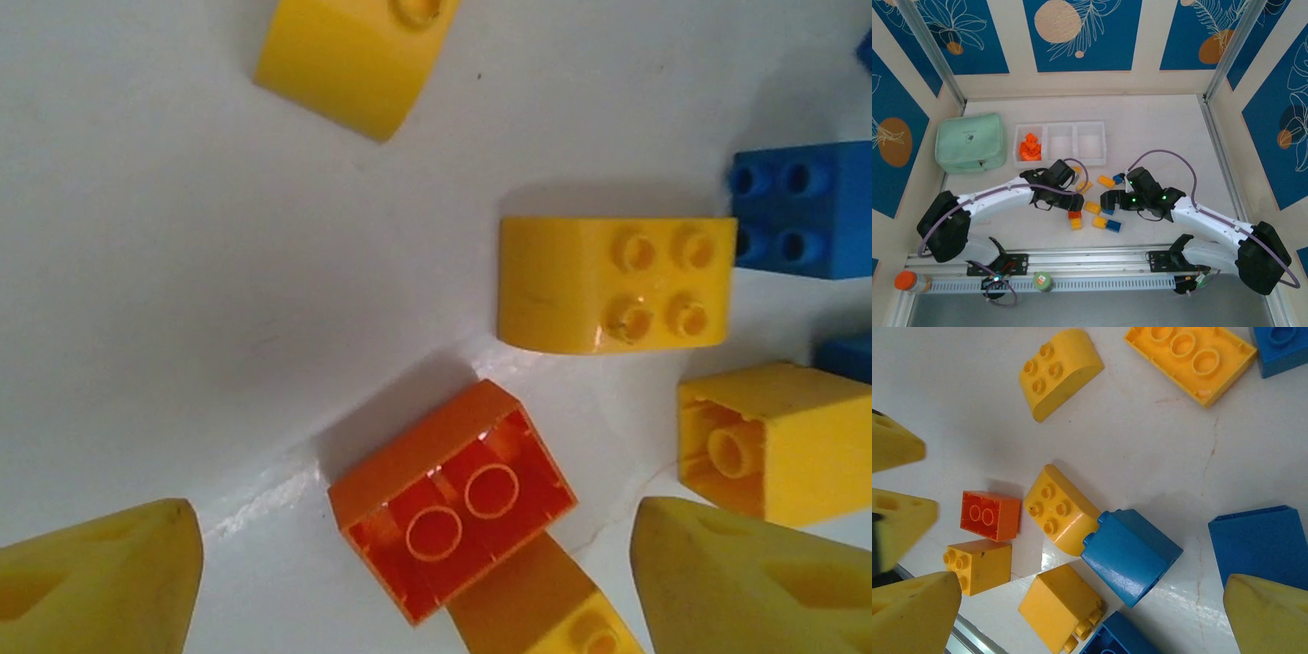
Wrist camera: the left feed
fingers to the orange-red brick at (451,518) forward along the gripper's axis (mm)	32
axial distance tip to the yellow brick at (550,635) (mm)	14
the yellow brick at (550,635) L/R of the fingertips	right
